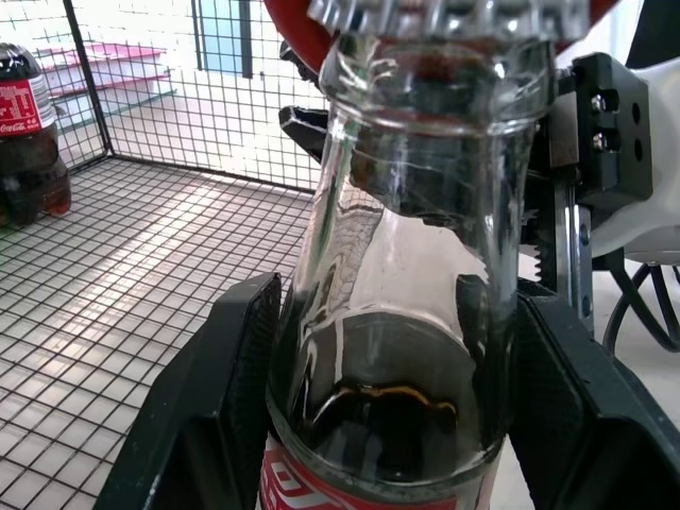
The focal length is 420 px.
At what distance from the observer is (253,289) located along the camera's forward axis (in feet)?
0.275

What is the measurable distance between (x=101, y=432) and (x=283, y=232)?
18.1cm

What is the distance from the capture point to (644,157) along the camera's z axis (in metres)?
0.126

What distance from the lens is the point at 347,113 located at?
0.068 meters

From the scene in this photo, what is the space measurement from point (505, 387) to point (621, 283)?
0.485ft

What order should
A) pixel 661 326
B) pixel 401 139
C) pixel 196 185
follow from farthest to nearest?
1. pixel 196 185
2. pixel 661 326
3. pixel 401 139

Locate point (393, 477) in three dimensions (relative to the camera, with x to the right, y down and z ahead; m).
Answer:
(0.008, 0.035, 0.066)

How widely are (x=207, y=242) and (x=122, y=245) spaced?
58 mm

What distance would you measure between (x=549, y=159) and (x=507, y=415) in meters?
0.086

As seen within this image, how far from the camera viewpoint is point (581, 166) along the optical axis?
121mm

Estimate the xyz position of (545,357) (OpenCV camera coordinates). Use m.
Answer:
(0.034, 0.017, 0.069)

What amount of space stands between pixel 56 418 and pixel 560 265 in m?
0.213

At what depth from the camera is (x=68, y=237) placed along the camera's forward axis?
0.299 meters

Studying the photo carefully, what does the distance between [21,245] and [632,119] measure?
34.7cm

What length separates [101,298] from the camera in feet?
0.822

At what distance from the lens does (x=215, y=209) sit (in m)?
0.346

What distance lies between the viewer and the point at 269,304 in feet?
0.276

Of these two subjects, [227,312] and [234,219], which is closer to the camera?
[227,312]

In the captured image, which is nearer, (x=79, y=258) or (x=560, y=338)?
(x=560, y=338)

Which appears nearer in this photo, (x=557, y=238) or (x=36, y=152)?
(x=557, y=238)

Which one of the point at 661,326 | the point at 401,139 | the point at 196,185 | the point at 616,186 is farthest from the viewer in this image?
the point at 196,185

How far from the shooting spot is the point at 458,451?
0.225ft

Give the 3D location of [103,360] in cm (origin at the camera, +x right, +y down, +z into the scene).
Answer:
(-12.0, 5.4, 21.3)
